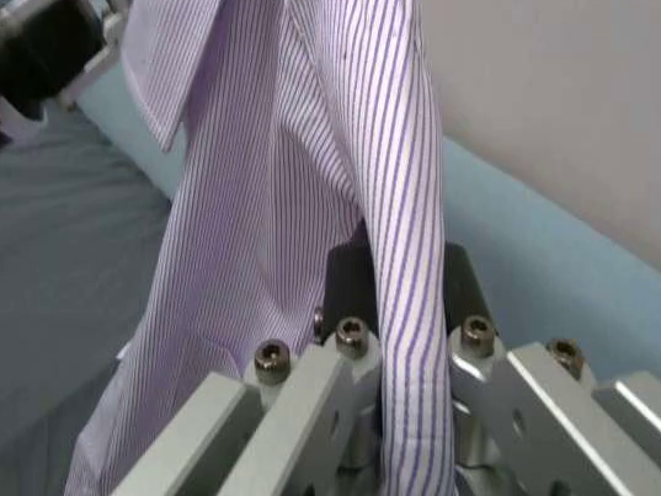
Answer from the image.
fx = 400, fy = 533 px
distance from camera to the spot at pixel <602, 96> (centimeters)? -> Estimated at 45.5 centimeters.
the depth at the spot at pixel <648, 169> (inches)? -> Roughly 17.5 inches.
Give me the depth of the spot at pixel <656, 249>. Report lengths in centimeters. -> It's roughly 46.5 centimeters from the lens.
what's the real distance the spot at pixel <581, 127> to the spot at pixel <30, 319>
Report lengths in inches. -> Estimated: 35.7 inches.
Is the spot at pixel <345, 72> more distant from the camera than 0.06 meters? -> Yep.
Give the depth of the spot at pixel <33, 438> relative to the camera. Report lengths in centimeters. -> Roughly 60.5 centimeters from the viewpoint.
